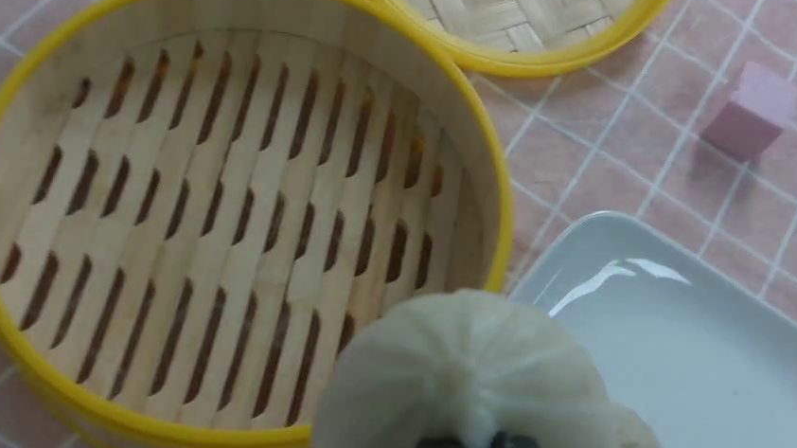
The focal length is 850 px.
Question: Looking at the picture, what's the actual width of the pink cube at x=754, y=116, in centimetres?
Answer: Best guess: 3.7 cm.

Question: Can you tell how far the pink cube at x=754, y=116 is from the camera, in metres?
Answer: Somewhere near 0.454 m.

